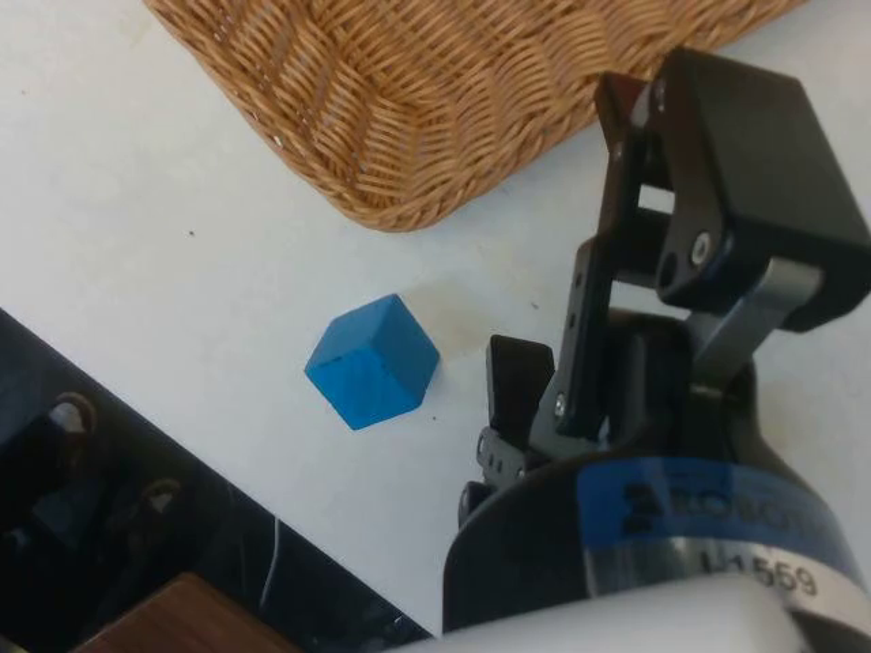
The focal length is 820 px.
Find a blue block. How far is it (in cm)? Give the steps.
Location: (372, 362)
Edges: (327, 399), (422, 328)
Size in pixels = sqrt((422 - 327)**2 + (399 - 328)**2) = 119 px
True size ~ 6.8 cm
Depth = focal length * true size / size in pixels = 820 * 6.8 / 119 = 46.9 cm
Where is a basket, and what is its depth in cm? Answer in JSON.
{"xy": [408, 108], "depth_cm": 39.2}
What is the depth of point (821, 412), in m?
0.453
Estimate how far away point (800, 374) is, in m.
0.442
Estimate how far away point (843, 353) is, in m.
0.428
